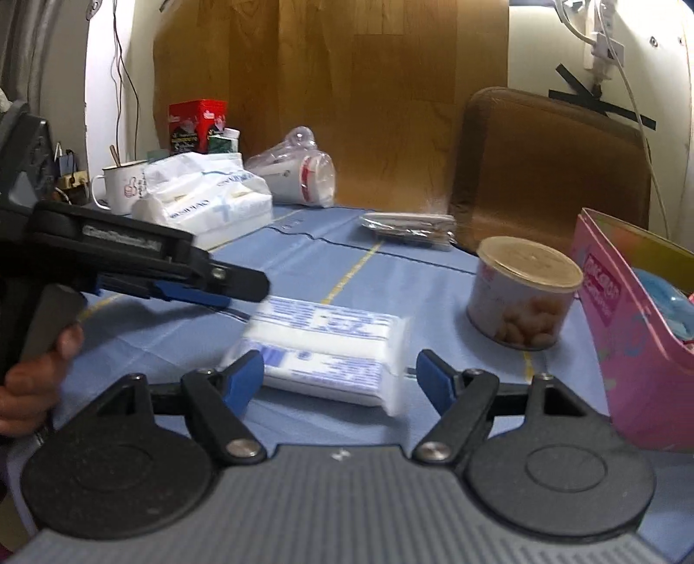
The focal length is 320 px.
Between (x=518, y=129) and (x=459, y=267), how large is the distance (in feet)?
0.911

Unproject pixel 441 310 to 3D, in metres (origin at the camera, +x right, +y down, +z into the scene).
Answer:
(0.079, 0.025, 0.238)

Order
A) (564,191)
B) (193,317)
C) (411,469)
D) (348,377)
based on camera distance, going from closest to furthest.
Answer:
(411,469), (348,377), (193,317), (564,191)

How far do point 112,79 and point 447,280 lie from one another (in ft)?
3.072

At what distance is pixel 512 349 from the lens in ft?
0.636

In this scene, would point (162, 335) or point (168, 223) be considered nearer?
point (162, 335)

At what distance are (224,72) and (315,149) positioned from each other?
0.289 meters

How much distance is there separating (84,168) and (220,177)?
24.49 inches

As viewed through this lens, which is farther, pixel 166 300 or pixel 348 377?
pixel 166 300

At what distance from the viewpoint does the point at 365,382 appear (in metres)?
0.143

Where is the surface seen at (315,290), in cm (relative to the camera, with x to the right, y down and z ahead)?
(-1.9, 0.9, 25.8)

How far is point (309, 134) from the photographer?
0.512 metres

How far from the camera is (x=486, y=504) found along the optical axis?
0.133 feet

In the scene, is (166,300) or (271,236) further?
(271,236)

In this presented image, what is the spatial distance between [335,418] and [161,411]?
9.2 cm

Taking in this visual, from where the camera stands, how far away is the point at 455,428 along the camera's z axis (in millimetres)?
63

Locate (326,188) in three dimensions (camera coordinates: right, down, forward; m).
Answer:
(-0.021, -0.143, 0.502)

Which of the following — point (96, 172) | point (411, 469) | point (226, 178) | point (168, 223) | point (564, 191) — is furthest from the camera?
point (96, 172)

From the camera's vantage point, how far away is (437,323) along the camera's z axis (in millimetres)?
222

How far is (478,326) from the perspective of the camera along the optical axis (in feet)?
0.691

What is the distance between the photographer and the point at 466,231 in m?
0.422

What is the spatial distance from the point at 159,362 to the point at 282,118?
0.523 meters

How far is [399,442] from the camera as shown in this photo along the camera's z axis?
0.136m
